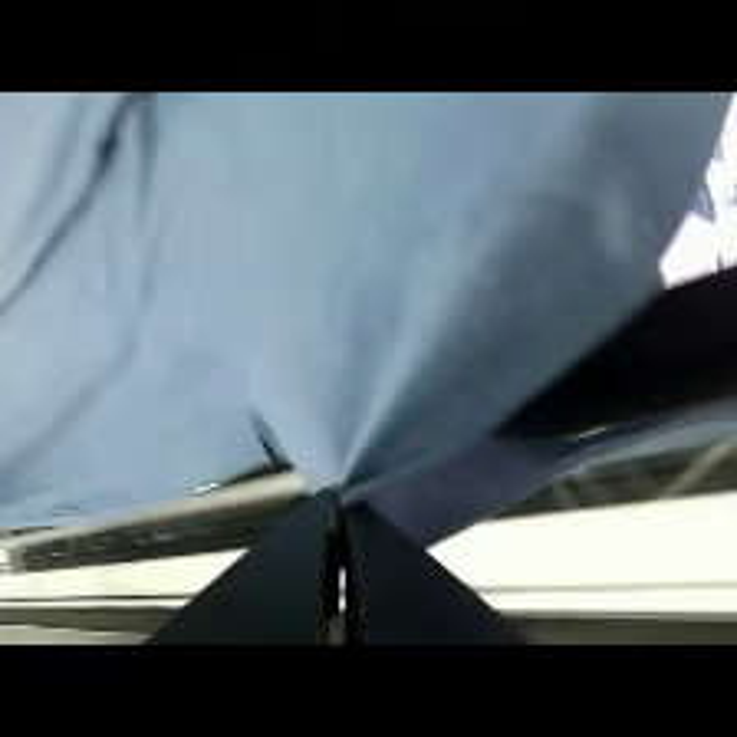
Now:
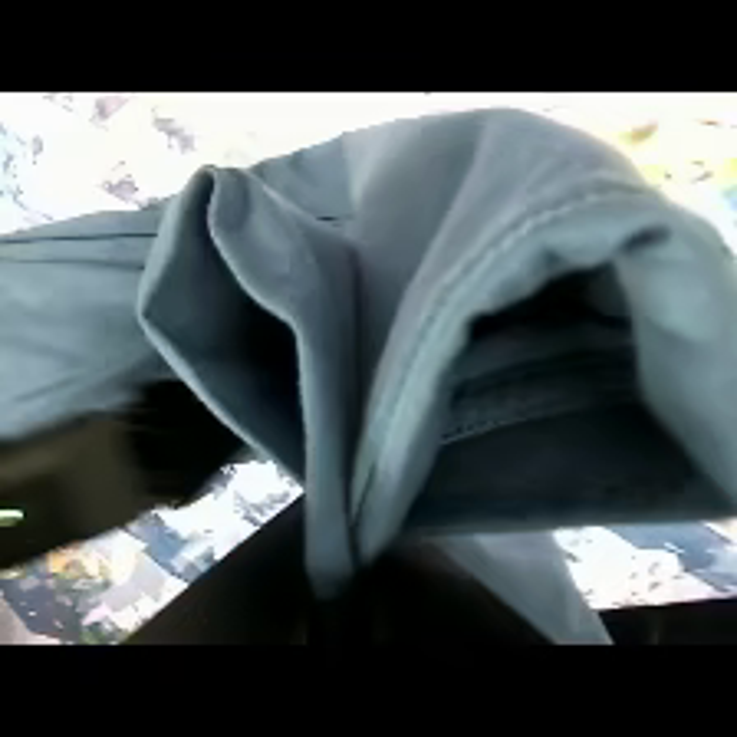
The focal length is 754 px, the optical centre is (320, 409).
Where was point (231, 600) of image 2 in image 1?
on the gripper
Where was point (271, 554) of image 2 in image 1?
on the gripper
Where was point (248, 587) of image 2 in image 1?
on the gripper
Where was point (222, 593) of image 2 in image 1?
on the gripper
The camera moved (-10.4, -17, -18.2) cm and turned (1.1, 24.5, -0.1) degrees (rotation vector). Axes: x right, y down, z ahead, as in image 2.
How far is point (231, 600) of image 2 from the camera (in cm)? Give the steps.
Match in image 1: it moves with the camera, so can't triangulate
Depth ≈ 11.0 cm
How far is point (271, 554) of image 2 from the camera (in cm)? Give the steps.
Match in image 1: it moves with the camera, so can't triangulate
Depth ≈ 12.7 cm
